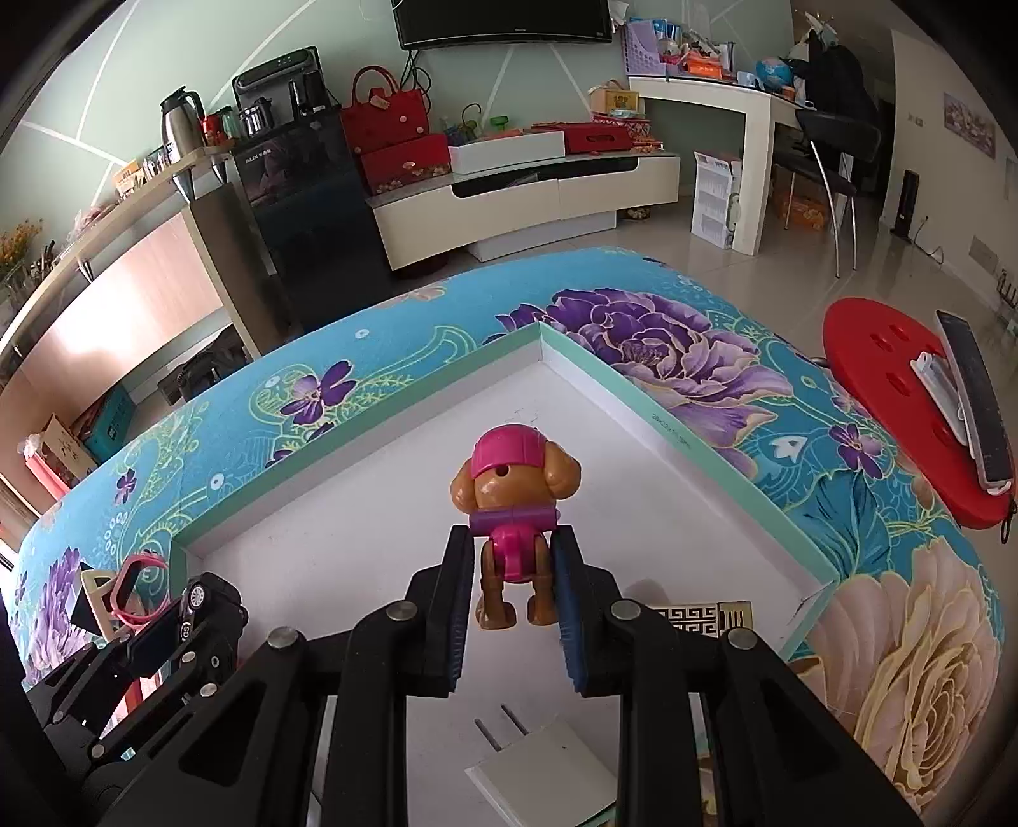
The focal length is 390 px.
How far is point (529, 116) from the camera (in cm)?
122.8
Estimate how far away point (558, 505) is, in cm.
19.4
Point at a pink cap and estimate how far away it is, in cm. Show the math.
Location: (507, 443)
Opposite edges: (472, 454), (545, 442)
Size in pixels = √((545 − 472)² + (454 − 442)²) = 74 px
Physical size ≈ 2.7 cm
Depth = focal length × physical size / size in pixels = 390 × 2.7 / 74 = 14.2 cm
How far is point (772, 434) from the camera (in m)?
0.196
